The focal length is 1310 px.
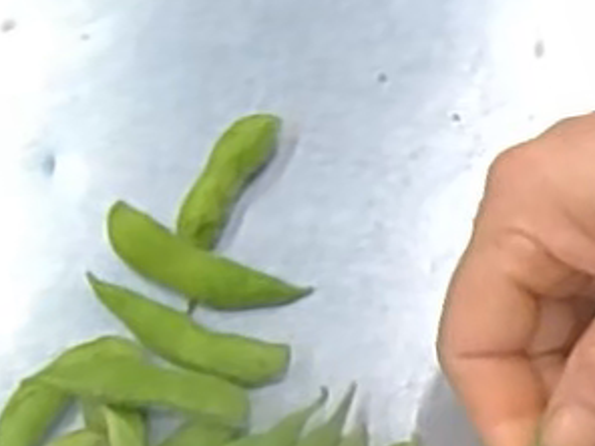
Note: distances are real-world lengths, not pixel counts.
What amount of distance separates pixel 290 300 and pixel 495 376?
4.08 inches

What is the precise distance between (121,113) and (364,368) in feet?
0.360

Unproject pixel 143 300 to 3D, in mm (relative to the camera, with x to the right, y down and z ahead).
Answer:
(-44, 22, 387)

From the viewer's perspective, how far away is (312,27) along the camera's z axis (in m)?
0.418

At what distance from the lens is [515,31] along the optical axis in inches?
16.14

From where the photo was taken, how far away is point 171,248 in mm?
388

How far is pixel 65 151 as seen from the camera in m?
0.408

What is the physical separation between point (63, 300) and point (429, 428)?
4.45 inches

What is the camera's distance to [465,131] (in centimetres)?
40.0

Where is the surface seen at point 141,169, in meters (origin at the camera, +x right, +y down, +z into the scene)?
(-0.046, -0.016, 0.404)

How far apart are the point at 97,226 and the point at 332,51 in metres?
0.090

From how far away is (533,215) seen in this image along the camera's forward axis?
0.921 feet

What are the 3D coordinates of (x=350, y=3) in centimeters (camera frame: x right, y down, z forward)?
(1.7, -7.0, 42.0)

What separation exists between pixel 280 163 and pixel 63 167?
6.5cm

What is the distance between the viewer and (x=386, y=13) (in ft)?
1.367

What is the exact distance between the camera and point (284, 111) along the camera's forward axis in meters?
0.409

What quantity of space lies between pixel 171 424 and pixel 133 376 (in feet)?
0.062

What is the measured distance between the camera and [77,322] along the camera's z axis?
39.1 centimetres
